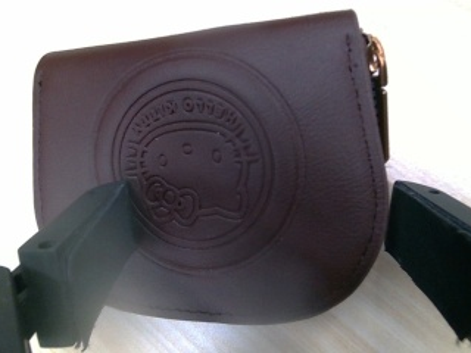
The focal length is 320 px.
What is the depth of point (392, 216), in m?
0.088
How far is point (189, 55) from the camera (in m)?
0.089
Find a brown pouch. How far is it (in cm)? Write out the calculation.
Location: (221, 115)
Endpoints: (36, 205), (382, 156)
Size in pixels = √((382 − 36)² + (205 − 156)²) = 349 px
Physical size ≈ 10.5 cm
Distance from the camera = focal length × physical size / size in pixels = 320 × 10.5 / 349 = 9.6 cm
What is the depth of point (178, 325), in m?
0.129
